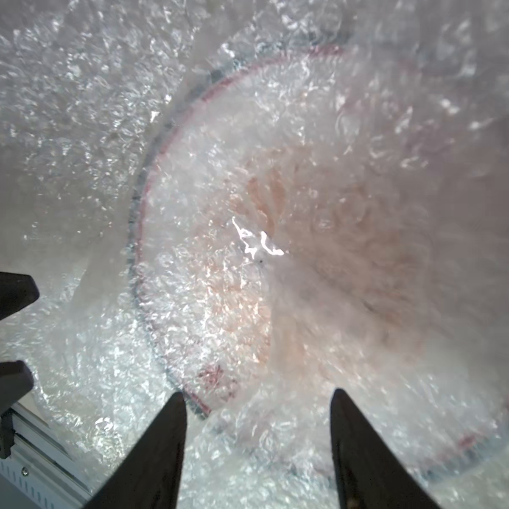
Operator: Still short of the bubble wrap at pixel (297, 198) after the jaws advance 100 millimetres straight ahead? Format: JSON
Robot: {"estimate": false}
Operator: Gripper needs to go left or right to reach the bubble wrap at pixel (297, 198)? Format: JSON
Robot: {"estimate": "right"}
